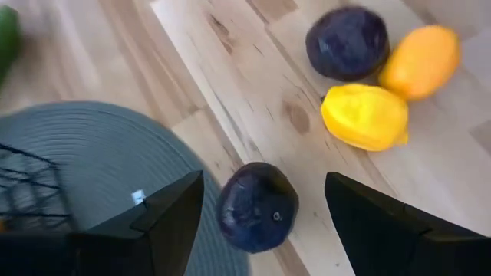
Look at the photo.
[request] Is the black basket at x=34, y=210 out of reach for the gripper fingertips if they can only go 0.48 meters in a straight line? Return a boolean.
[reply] False
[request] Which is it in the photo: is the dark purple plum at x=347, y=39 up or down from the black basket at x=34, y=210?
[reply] Up
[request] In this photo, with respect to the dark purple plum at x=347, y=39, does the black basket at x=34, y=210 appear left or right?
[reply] Left
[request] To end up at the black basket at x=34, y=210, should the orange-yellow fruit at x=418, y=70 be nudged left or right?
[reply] Left
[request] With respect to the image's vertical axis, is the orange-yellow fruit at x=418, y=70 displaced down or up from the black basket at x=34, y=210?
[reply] Up
